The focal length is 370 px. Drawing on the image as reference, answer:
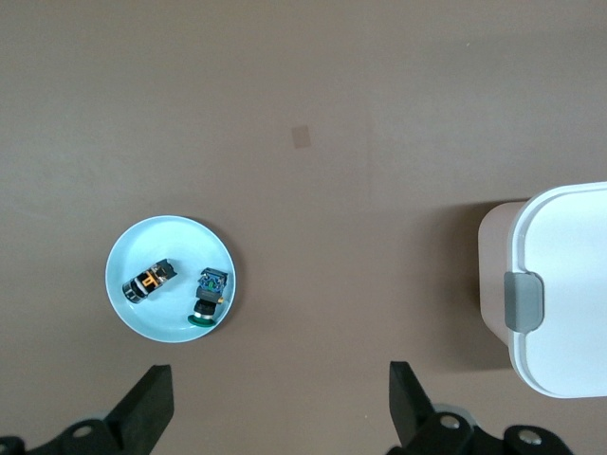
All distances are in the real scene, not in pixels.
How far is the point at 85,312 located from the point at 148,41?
404mm

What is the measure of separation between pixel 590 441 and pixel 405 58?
0.647 meters

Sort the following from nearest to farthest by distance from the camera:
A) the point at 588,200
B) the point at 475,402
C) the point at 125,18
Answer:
the point at 588,200 → the point at 125,18 → the point at 475,402

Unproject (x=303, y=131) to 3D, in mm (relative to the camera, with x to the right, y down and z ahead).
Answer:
(-5, -142, 520)

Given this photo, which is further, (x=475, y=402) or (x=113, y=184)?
(x=475, y=402)

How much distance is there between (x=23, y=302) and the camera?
54.6 cm

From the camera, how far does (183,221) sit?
523mm

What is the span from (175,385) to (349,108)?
48.6cm

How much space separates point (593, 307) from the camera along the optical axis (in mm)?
388

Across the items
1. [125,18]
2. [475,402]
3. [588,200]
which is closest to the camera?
[588,200]

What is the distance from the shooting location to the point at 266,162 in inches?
20.66

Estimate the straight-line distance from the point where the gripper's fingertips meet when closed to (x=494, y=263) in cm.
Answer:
37.1

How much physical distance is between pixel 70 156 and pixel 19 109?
9.5 cm

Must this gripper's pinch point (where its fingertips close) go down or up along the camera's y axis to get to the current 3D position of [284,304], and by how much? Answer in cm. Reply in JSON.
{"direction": "down", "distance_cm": 4.6}

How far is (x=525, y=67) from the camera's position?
20.15 inches

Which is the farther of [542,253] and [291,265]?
[291,265]

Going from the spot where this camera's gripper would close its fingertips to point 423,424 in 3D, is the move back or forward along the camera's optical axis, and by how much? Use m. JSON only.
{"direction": "back", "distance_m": 0.055}

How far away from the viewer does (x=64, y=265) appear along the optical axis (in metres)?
0.541

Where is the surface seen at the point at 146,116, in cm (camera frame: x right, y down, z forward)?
(-22.7, -16.4, 51.8)

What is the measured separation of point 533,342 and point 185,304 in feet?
1.479

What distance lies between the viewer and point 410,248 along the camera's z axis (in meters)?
0.538

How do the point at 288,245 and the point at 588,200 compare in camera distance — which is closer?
the point at 588,200

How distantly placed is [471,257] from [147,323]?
49.0 centimetres

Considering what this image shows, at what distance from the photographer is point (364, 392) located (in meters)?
0.560

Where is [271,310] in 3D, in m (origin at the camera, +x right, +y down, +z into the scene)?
(-0.052, 0.117, 0.547)

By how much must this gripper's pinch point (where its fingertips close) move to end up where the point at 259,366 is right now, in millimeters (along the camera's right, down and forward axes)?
(-61, 142, 391)

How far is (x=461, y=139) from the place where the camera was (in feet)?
1.712
